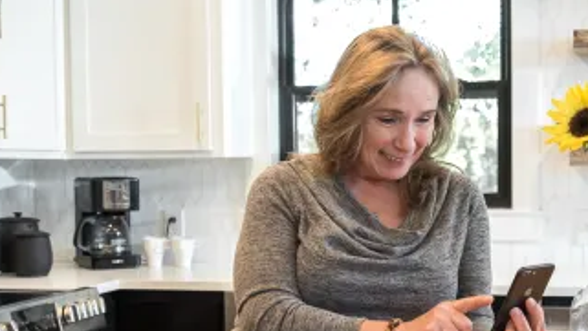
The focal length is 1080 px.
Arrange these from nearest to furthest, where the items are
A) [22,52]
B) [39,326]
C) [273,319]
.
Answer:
[273,319]
[39,326]
[22,52]

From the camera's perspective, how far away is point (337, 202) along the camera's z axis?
1.87 metres

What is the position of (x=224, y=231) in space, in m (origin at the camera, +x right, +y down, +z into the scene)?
(-0.26, 0.25, 4.12)

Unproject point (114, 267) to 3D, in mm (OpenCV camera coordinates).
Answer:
(-646, 373, 3948)

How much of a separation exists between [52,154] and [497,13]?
1.67 m

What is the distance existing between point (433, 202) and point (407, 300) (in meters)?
0.19

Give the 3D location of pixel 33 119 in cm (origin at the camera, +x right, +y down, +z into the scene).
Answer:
(-87, -15, 375)

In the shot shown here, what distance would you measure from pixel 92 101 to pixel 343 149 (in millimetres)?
2190

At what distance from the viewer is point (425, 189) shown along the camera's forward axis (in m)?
1.94

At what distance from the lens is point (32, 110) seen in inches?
147

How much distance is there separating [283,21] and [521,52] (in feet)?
3.03

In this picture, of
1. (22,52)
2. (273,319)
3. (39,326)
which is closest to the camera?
(273,319)

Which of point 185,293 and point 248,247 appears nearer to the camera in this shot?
point 248,247

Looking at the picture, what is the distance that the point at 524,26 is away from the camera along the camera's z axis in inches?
150

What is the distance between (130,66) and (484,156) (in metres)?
1.31

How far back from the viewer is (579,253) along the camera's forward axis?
3.77 metres

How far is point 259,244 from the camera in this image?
5.95 feet

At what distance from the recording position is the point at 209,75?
12.4ft

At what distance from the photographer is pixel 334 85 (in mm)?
1930

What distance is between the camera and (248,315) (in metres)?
1.77

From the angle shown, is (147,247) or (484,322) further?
(147,247)

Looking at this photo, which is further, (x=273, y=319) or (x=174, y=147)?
(x=174, y=147)

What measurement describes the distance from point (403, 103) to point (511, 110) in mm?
2121
